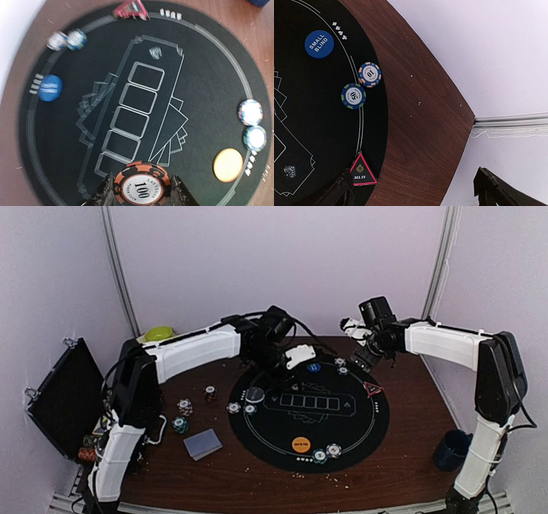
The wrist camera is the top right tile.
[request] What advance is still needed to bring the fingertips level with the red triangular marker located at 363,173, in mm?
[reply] 74mm from the fingertips.
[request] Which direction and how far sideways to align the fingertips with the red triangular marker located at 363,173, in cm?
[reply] It comes to 7.9cm left.
